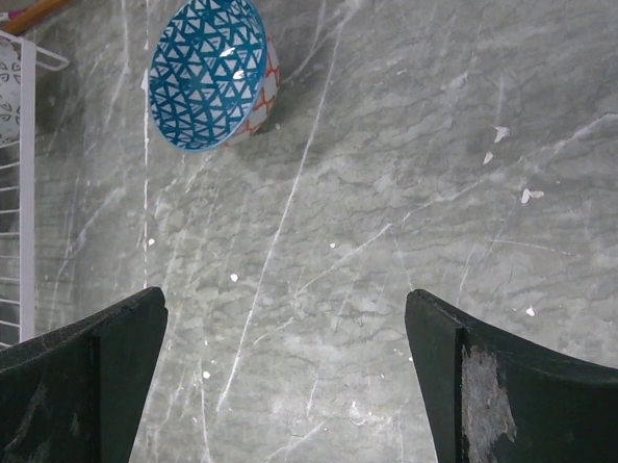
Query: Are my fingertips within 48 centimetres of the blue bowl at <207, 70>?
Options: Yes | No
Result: Yes
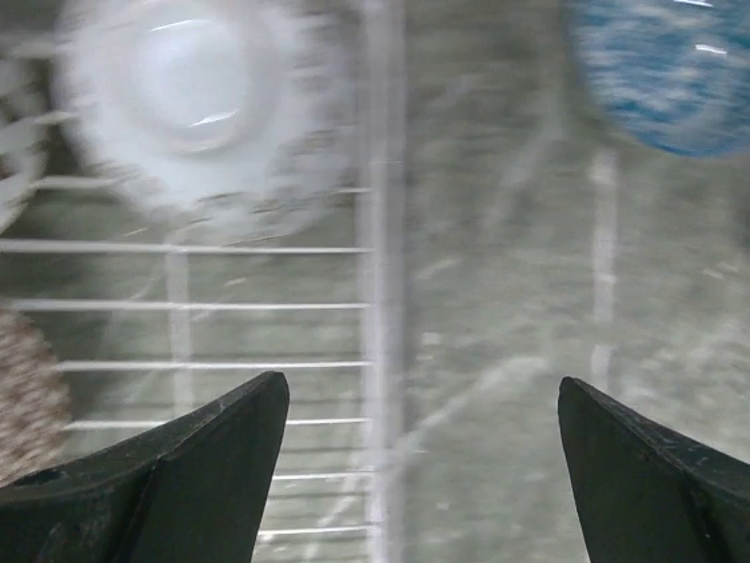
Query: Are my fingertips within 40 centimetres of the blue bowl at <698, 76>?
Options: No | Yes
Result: Yes
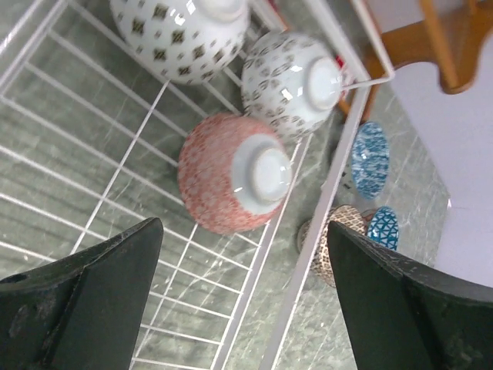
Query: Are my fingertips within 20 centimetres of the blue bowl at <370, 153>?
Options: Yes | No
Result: No
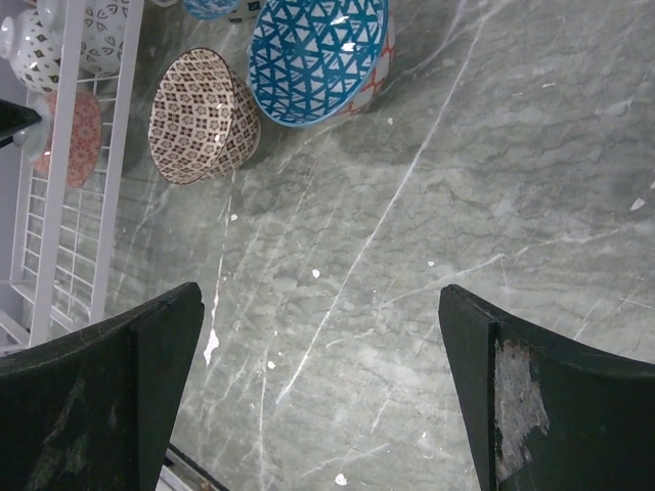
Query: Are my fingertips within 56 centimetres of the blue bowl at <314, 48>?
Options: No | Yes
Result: Yes
